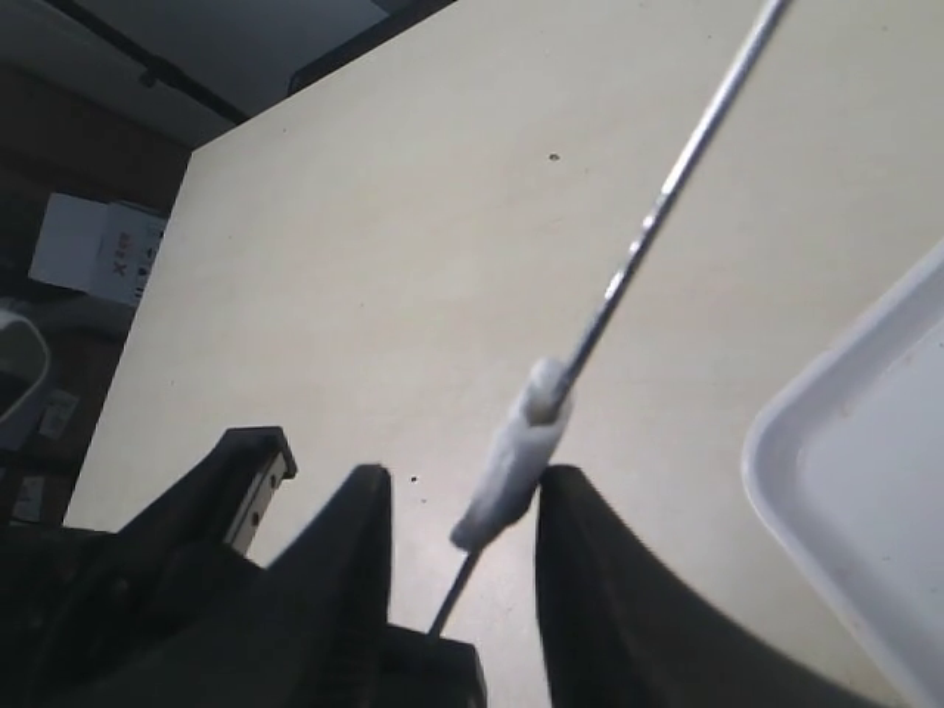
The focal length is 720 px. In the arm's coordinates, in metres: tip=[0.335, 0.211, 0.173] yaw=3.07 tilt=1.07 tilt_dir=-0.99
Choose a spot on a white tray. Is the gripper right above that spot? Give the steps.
White tray: at (844, 450)
Going straight down, the gripper lands at: (884, 584)
Offset right in the image ≈ -0.005 m
Offset up in the image ≈ 0.046 m
Image right, in the arm's axes = (cos(yaw), sin(yaw)) = (cos(3.07), sin(3.07)) = (-0.997, 0.072)
Image up, in the arm's axes = (-sin(yaw), cos(yaw)) = (-0.072, -0.997)
Move = offset right × image right + offset up × image up = -0.005 × (-0.997, 0.072) + 0.046 × (-0.072, -0.997) = (0.002, -0.046) m
New position = tip + move = (0.335, 0.211) + (0.002, -0.046) = (0.337, 0.165) m
Length of the move = √(0.002² + (-0.046)²) = 0.046 m
Lined up (within 0.02 m)? 0.046 ≥ 0.02, so no
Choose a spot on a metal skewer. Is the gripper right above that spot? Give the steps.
Metal skewer: at (764, 22)
Going straight down, the gripper lands at: (884, 584)
Offset right in the image ≈ -0.004 m
Offset up in the image ≈ 0.251 m
Image right, in the arm's axes = (cos(yaw), sin(yaw)) = (cos(3.07), sin(3.07)) = (-0.997, 0.072)
Image up, in the arm's axes = (-sin(yaw), cos(yaw)) = (-0.072, -0.997)
Move = offset right × image right + offset up × image up = -0.004 × (-0.997, 0.072) + 0.251 × (-0.072, -0.997) = (-0.014, -0.251) m
New position = tip + move = (0.335, 0.211) + (-0.014, -0.251) = (0.321, -0.040) m
Length of the move = √((-0.014)² + (-0.251)²) = 0.251 m
Lined up (within 0.02 m)? 0.251 ≥ 0.02, so no
